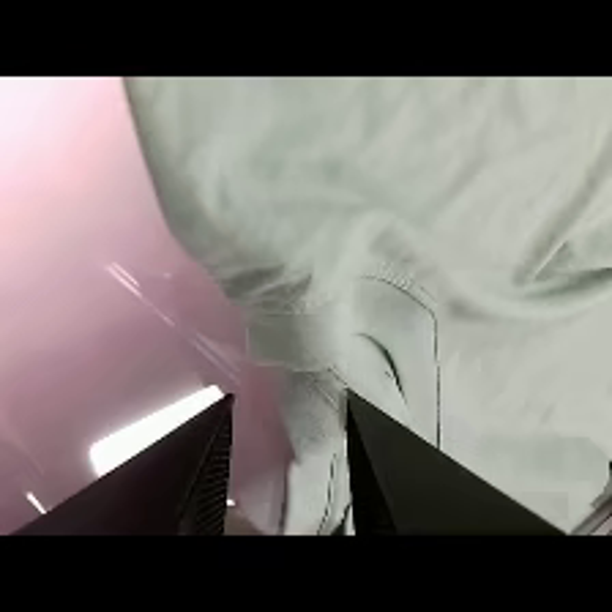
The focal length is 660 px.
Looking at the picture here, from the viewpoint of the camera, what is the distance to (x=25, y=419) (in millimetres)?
191

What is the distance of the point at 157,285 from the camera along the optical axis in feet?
0.654

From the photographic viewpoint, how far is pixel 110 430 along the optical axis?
0.695 feet

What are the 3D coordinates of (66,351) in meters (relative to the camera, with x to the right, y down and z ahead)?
(-0.063, 0.010, 0.190)

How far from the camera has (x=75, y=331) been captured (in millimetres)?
189

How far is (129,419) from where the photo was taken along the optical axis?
0.215m

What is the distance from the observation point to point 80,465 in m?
0.210

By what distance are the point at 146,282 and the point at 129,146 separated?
0.135 ft

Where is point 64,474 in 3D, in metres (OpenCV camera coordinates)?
(-0.070, 0.050, 0.208)

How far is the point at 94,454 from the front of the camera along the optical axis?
0.695 feet

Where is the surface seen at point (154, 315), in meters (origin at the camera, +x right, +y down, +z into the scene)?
(-0.041, 0.000, 0.203)

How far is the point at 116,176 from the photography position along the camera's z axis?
0.177 meters

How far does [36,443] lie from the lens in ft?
0.648
